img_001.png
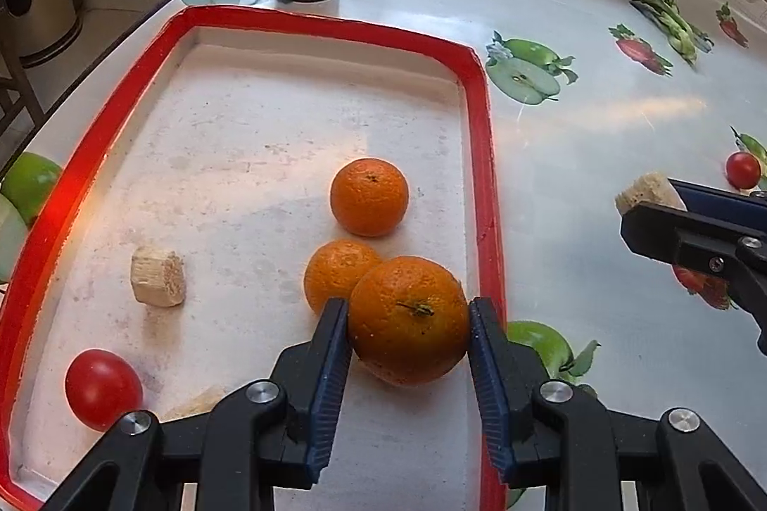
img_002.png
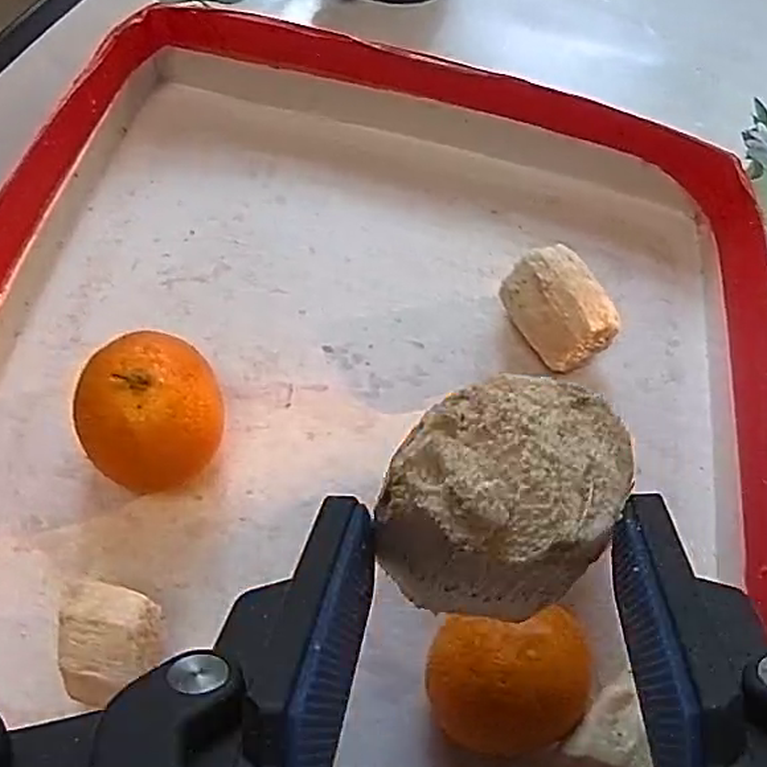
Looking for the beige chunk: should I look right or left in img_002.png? Right
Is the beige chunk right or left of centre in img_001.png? Left
